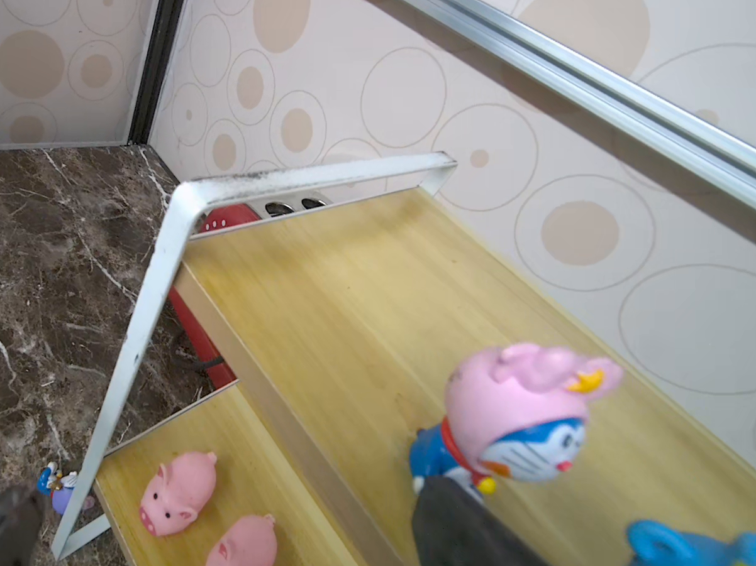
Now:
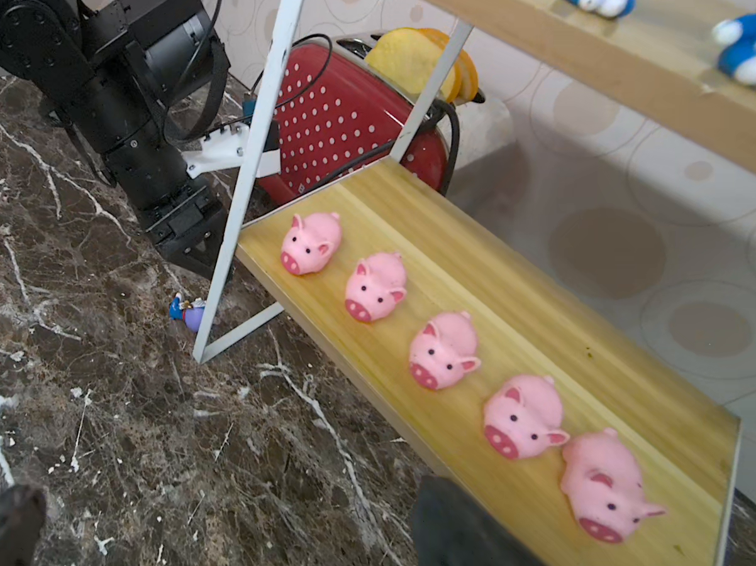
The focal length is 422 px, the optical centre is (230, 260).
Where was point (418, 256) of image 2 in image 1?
[301, 498]
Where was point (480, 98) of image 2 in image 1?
hidden
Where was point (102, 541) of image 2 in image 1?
out of view
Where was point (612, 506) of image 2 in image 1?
out of view
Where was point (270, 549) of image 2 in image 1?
out of view
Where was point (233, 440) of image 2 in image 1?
out of view
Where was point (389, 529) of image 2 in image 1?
out of view
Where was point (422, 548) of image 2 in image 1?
on the gripper
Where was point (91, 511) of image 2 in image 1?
out of view
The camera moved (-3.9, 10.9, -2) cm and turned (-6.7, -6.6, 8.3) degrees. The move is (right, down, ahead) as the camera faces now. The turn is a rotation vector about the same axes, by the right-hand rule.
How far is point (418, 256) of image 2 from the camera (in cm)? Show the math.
Same point in image 1: (301, 498)
Lens distortion: small, but non-square pixels can throw off triangulation
Depth by eye ≈ 31.4 cm
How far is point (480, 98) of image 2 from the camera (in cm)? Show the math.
Same point in image 1: hidden, so can't triangulate
Depth by eye ≈ 43.8 cm
